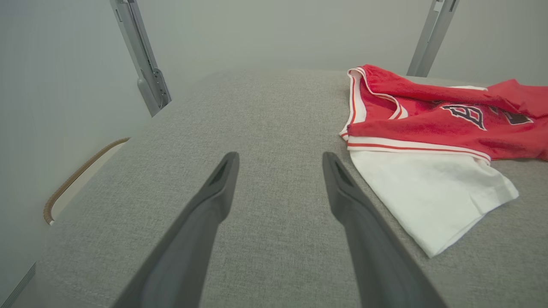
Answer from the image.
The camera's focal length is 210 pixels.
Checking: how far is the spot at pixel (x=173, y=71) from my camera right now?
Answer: 852 millimeters
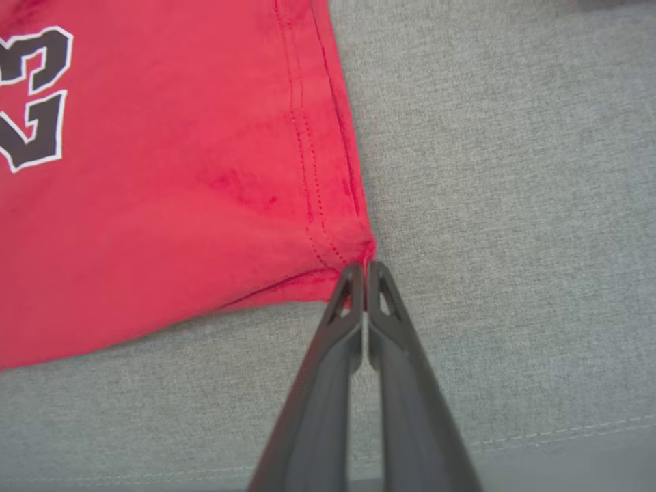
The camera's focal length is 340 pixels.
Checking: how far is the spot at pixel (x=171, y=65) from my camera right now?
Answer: 173 millimeters
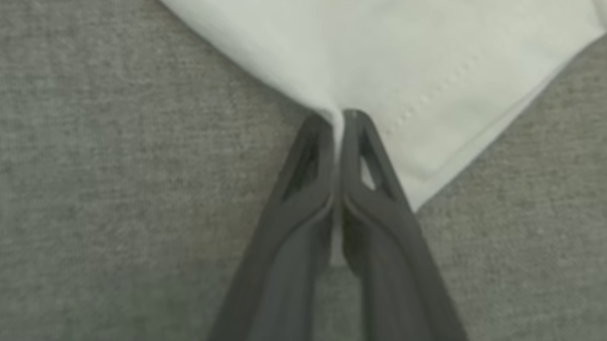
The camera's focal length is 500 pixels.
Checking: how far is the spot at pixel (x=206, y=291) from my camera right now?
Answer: 93 millimeters
